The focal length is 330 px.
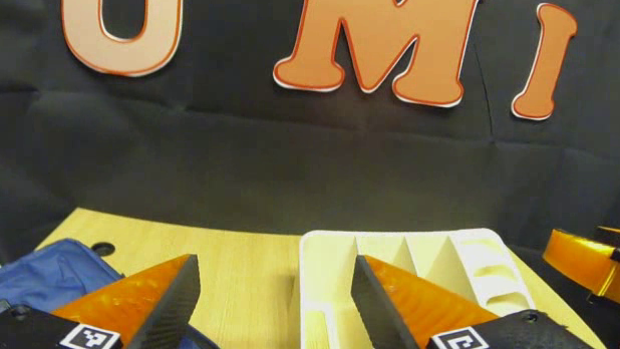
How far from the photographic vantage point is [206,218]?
0.692 m

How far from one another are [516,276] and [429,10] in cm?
50.3

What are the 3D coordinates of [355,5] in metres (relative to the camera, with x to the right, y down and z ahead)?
(0.077, -0.286, 0.421)

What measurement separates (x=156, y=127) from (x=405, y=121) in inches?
18.29

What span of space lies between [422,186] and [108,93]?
0.667 meters

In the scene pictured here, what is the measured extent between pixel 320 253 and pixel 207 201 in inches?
11.96

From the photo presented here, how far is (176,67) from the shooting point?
0.473m

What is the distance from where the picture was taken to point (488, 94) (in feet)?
1.772

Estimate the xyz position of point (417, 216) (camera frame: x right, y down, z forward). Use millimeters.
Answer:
(252, 115, 717)

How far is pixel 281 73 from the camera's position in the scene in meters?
0.484

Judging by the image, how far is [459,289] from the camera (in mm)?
429

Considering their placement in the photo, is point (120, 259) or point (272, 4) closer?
point (272, 4)

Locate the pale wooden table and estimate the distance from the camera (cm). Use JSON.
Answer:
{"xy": [243, 265], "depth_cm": 62.2}

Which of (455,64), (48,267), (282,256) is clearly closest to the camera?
(48,267)

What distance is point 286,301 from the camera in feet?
1.797

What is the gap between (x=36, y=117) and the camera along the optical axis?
0.487m

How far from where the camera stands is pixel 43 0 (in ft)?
1.151

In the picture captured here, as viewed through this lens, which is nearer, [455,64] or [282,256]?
[455,64]
